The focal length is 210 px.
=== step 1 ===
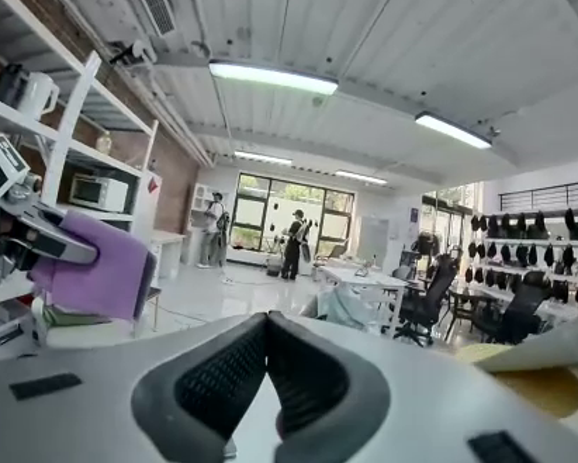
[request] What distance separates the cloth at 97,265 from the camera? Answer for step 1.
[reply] About 0.20 metres
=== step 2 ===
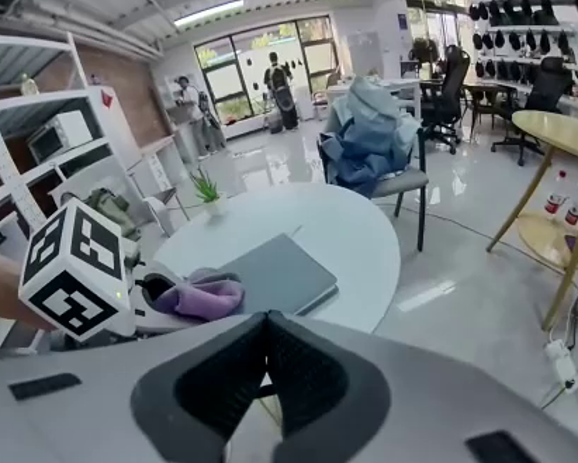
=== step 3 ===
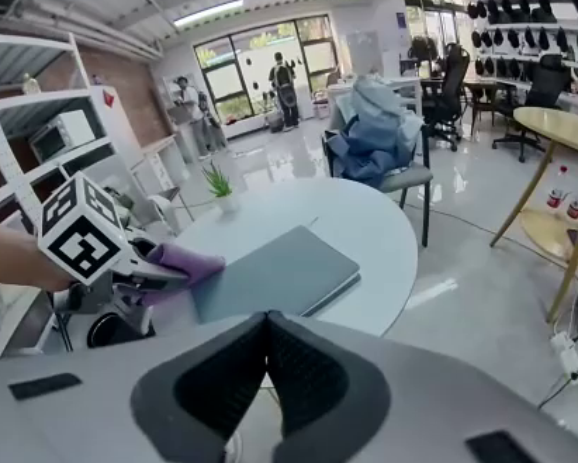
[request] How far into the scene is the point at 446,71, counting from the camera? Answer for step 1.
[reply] About 1.49 metres
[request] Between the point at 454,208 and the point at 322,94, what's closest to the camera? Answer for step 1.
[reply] The point at 322,94
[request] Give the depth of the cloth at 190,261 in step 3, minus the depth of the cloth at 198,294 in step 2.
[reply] 0.06 metres
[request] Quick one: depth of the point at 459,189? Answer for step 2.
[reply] About 1.43 metres
